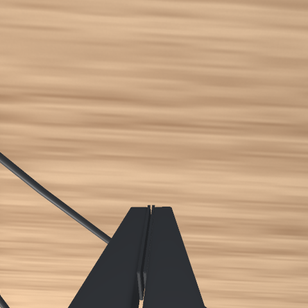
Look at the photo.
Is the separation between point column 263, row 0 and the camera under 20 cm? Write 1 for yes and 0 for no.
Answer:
1
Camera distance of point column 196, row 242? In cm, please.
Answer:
approx. 15.0 cm
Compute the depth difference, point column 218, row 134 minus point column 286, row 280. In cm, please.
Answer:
approx. -3.7 cm
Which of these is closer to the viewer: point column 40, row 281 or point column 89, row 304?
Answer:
point column 89, row 304
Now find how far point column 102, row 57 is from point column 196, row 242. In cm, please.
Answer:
approx. 11.4 cm
